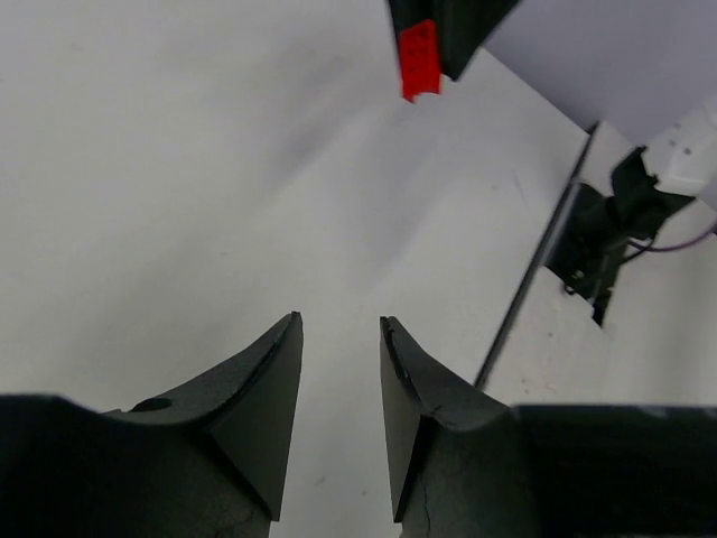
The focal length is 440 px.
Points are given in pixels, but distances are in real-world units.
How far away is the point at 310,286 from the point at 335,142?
0.197 metres

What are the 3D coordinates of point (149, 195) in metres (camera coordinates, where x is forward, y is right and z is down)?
(0.419, -0.199, -0.073)

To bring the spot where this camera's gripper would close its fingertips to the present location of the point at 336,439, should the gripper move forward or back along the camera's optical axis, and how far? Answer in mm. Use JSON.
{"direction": "forward", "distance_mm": 238}

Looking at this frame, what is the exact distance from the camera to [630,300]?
61.9cm

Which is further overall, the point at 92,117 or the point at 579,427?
the point at 92,117

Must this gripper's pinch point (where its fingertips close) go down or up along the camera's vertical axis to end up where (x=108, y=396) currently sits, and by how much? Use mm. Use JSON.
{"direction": "down", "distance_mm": 79}

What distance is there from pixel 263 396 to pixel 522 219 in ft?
1.857

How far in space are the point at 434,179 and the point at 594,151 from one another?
0.340 m

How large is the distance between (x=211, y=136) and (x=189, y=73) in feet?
0.297

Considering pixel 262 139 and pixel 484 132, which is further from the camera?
pixel 484 132

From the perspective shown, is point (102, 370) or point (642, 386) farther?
point (642, 386)

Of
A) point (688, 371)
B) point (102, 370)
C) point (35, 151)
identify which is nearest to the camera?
point (102, 370)

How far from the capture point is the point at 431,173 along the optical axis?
1.878 ft

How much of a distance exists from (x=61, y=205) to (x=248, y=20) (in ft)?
1.142

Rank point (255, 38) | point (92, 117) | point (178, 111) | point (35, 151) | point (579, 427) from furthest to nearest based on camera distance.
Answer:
1. point (255, 38)
2. point (178, 111)
3. point (92, 117)
4. point (35, 151)
5. point (579, 427)

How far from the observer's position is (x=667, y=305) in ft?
2.107

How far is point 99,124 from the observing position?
1.413 ft

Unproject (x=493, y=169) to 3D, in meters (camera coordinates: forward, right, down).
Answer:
(0.621, 0.194, -0.145)

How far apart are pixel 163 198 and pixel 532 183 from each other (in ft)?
1.638

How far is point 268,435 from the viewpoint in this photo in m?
0.105

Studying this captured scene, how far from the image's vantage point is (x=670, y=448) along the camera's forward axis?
0.032 meters

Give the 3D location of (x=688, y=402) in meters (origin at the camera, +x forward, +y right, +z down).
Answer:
(0.573, 0.438, 0.173)

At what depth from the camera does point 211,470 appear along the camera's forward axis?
66 millimetres

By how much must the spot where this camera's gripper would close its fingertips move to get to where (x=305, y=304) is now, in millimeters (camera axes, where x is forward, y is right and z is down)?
(282, -45, 14)

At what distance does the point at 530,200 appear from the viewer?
623 mm

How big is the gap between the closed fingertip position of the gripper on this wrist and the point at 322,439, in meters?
0.268

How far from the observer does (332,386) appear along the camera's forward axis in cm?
40.6
